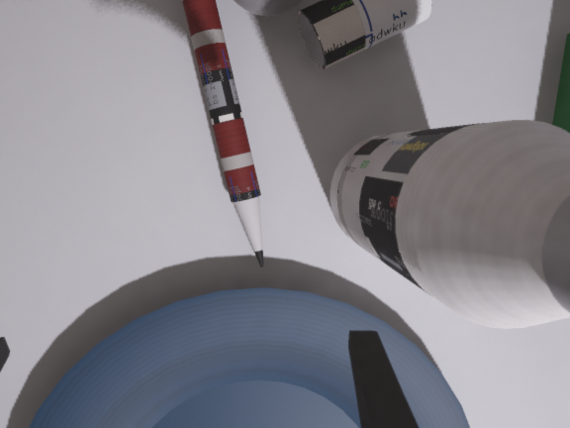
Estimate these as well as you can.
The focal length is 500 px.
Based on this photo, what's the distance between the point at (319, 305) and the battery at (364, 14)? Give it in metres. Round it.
Roughly 0.12m.
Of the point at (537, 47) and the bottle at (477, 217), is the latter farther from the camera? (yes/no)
No.
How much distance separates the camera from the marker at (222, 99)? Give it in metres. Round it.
Roughly 0.21m.
